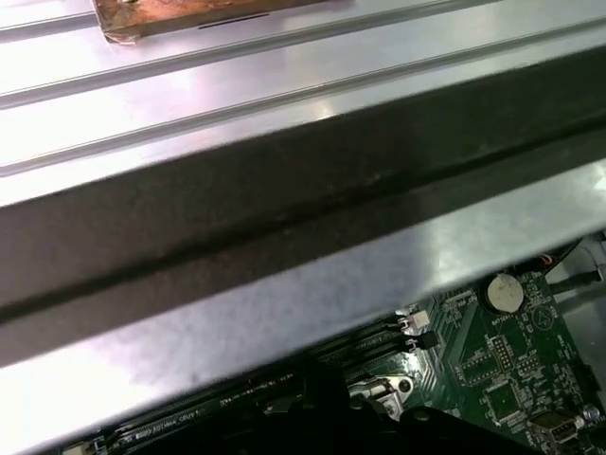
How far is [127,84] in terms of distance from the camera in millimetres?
210

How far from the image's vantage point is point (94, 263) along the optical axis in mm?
29

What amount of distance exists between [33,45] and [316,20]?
0.16m

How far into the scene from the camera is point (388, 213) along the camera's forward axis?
34 millimetres

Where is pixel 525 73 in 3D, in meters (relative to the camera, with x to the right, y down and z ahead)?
(0.023, -0.016, 0.038)

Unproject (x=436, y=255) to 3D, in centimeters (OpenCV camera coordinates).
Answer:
(1.2, 0.2, 3.4)

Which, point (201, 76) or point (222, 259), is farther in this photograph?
point (201, 76)

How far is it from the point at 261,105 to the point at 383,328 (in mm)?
140

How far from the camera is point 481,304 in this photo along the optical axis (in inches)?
7.56

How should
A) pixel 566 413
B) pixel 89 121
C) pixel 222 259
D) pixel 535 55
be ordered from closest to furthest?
pixel 222 259 < pixel 566 413 < pixel 89 121 < pixel 535 55

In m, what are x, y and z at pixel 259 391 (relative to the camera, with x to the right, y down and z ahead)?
(-0.018, 0.072, 0.168)

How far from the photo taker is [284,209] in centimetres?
3.2

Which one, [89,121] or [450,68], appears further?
[450,68]

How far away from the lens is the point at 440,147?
0.115 ft

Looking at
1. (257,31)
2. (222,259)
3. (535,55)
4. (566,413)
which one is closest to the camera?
(222,259)

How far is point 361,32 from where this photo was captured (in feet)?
0.78

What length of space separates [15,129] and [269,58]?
144 mm

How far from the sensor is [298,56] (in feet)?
0.75

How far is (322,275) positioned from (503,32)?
28.8 cm

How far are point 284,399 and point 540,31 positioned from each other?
0.930 ft

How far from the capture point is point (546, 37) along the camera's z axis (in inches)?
9.91

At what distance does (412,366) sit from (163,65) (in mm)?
211
